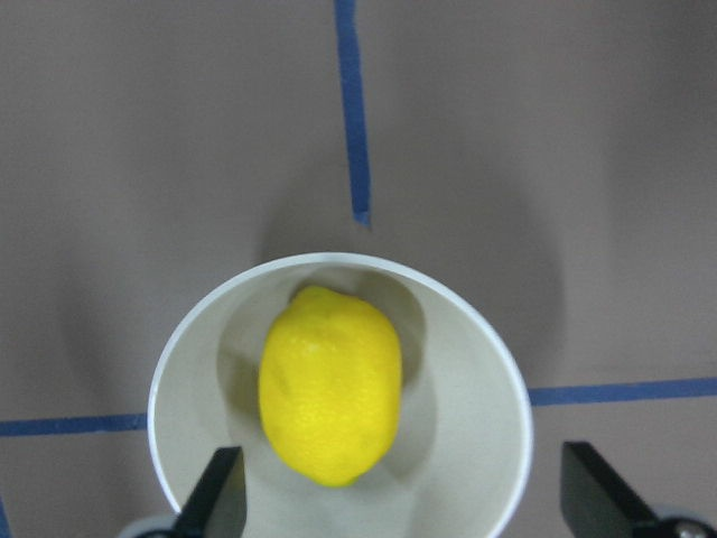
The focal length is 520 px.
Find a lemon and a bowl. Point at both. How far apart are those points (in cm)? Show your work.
Lemon: pixel (331, 386), depth ≈ 20.8 cm
Bowl: pixel (472, 426), depth ≈ 23.7 cm
Gap across the image ≈ 6.7 cm
Depth gap = 23.7 − 20.8 = 2.9 cm
Straight-line distance = √(gap across the image² + depth gap²) = √(6.7² + 2.9²) = 7.3 cm
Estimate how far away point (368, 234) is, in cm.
25.6
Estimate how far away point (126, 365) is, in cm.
28.4
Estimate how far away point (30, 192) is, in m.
0.27
